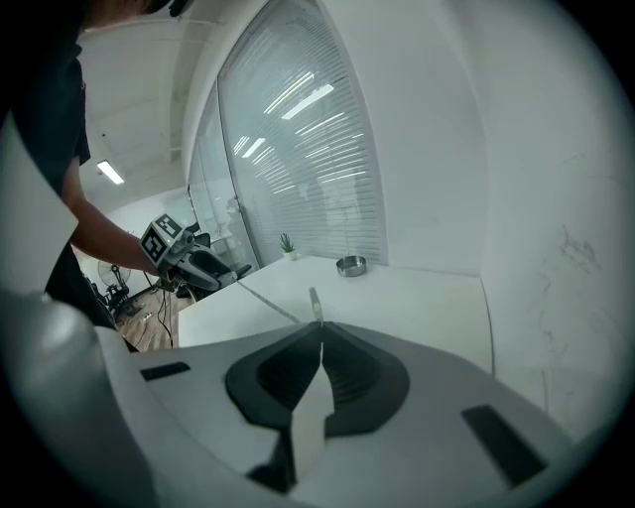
far object pixel (280, 297) vs pixel (190, 195): pixel (190, 195)
point-to-point distance pixel (222, 194)–pixel (338, 232): 1317 millimeters
pixel (222, 194) depth: 1251 millimeters
pixel (367, 311) camera distance: 315 millimeters
pixel (431, 227) distance from viewpoint: 350 millimeters
pixel (338, 232) camera range: 588 millimeters
distance from camera to pixel (314, 131): 467 millimeters
